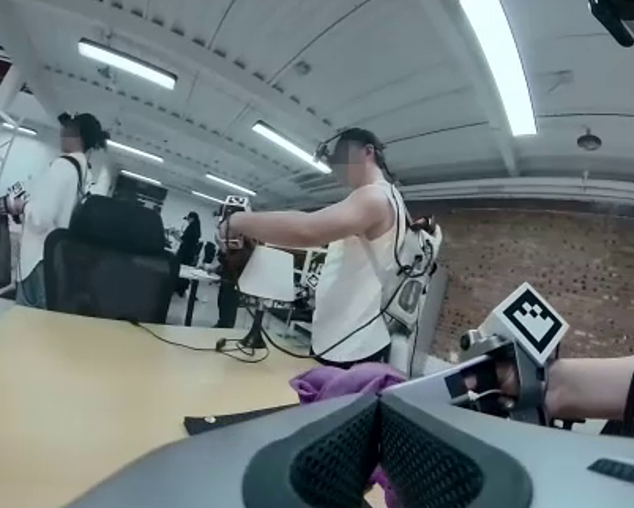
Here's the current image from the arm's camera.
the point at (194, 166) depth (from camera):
5.14 meters
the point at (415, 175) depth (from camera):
3.49 meters
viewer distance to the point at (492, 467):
0.04 meters
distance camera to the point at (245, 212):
0.76 meters
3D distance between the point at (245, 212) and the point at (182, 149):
5.03 meters
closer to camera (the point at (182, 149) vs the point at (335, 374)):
the point at (335, 374)
